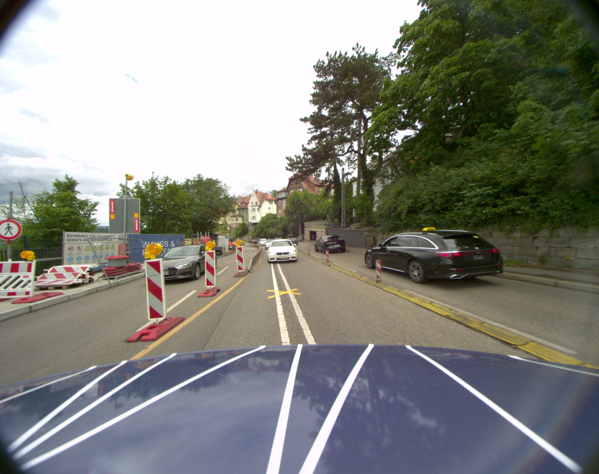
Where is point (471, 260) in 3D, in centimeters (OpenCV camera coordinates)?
(394, 49, 484)

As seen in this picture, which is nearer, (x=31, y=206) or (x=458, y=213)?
(x=458, y=213)

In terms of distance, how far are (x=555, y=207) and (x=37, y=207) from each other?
2018 cm

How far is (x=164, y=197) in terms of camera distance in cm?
1908

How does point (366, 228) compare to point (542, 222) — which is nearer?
point (542, 222)

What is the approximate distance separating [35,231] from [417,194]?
18217 millimetres

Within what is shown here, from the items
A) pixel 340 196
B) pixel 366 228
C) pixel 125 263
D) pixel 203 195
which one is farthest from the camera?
pixel 203 195

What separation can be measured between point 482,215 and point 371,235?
10192 mm

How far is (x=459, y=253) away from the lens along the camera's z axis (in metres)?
4.99

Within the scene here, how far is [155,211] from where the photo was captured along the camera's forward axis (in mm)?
19071

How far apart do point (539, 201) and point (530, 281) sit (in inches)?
108

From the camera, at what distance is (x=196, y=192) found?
34320 millimetres

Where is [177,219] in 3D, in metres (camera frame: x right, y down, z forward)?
(-13.03, -2.06, 22.21)

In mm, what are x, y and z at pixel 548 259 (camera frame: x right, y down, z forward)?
(7440, 586, 6302)

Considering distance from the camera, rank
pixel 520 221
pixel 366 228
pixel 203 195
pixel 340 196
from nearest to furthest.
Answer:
1. pixel 520 221
2. pixel 366 228
3. pixel 340 196
4. pixel 203 195

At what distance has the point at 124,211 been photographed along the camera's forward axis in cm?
943

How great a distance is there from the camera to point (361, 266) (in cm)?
1057

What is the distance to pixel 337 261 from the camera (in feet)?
42.3

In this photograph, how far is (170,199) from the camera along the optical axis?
813 inches

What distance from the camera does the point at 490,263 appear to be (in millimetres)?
4719

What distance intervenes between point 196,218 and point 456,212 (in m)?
32.8

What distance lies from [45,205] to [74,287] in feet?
20.8

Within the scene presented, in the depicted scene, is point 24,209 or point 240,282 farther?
point 24,209
